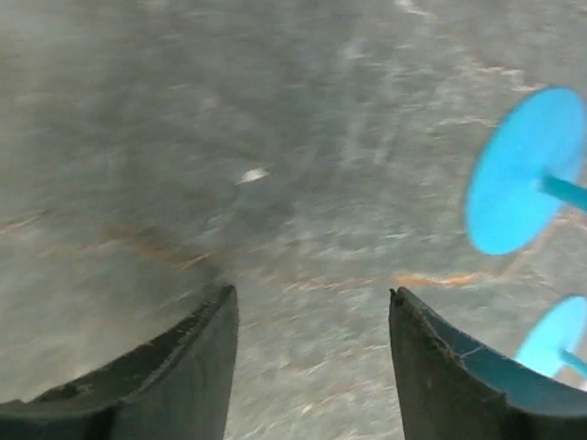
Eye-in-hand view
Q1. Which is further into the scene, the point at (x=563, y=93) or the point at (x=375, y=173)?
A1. the point at (x=563, y=93)

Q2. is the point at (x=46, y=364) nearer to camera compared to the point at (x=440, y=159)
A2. yes

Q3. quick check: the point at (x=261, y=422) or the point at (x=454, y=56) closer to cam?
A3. the point at (x=454, y=56)

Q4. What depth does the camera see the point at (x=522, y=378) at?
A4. 7.9 centimetres

